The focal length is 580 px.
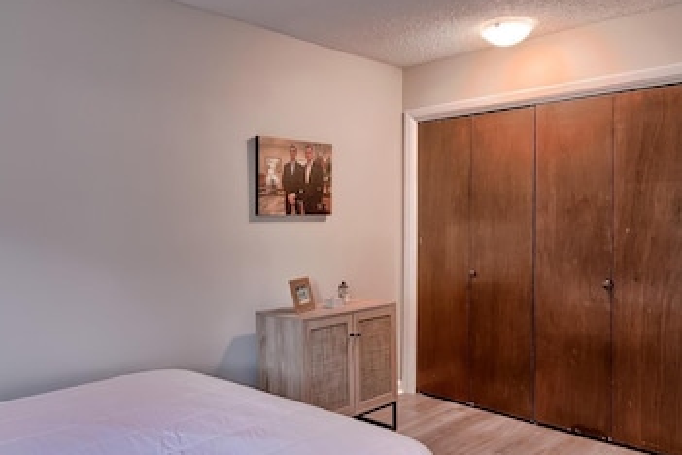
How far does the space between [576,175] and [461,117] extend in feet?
2.98

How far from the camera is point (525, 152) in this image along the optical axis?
3.86 meters

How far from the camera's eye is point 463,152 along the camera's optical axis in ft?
13.7

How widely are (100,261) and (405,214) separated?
2.43 metres

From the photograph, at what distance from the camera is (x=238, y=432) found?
200cm

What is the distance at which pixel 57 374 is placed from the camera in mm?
2565

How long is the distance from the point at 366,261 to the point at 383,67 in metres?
1.44

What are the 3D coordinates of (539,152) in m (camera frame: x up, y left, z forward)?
(0.48, -1.24, 3.79)

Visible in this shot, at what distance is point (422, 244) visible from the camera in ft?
14.5

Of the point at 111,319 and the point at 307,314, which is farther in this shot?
the point at 307,314

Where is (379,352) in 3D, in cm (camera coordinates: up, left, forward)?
(-77, -23, 367)

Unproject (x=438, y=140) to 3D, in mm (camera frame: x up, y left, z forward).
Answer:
(635, -695, 4317)

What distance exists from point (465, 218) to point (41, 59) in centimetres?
284

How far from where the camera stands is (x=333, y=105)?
12.9 feet

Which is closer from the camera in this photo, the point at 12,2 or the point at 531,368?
the point at 12,2

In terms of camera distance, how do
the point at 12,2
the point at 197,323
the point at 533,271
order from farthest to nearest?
1. the point at 533,271
2. the point at 197,323
3. the point at 12,2

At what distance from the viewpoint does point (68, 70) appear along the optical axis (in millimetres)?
2587

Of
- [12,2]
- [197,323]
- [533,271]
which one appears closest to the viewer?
[12,2]

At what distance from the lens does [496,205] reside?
3994 mm

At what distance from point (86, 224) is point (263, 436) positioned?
4.49 feet

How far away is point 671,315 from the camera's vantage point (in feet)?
10.9

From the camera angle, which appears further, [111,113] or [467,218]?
[467,218]

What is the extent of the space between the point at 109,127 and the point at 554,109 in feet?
8.67
